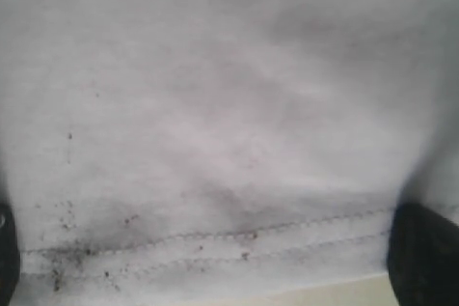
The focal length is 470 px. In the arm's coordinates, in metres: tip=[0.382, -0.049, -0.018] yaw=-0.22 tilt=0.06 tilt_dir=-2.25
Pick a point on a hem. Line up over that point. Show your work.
Hem: pixel (226, 254)
Spot straight below the gripper: (208, 233)
Gap right in the picture: about 0.004 m
Gap up in the picture: about -0.006 m
Picture right, in the arm's axes = (cos(yaw), sin(yaw)) = (cos(-0.22), sin(-0.22)) = (0.976, -0.218)
Picture up, in the arm's axes = (-sin(yaw), cos(yaw)) = (0.218, 0.976)
Move = gap right * picture right + gap up * picture up = 0.004 * (0.976, -0.218) + (-0.006) * (0.218, 0.976) = (0.003, -0.007) m
Target = tip + move = (0.382, -0.049) + (0.003, -0.007) = (0.385, -0.056) m
Length of the move = sqrt(0.003^2 + (-0.007)^2) = 0.008 m
Lined up to begin with (within 0.02 m)? 0.008 < 0.02, so yes
